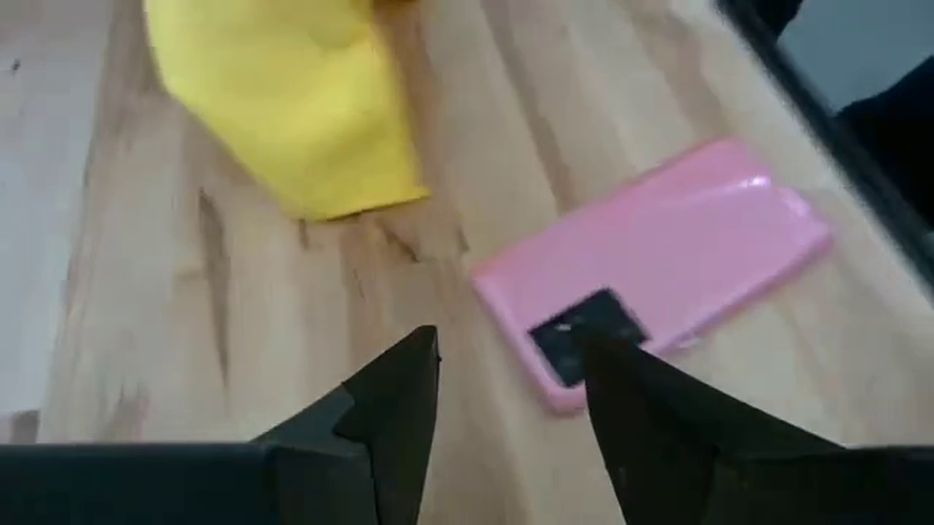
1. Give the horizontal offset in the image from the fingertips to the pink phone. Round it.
0.07 meters right
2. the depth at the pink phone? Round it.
approx. 0.20 meters
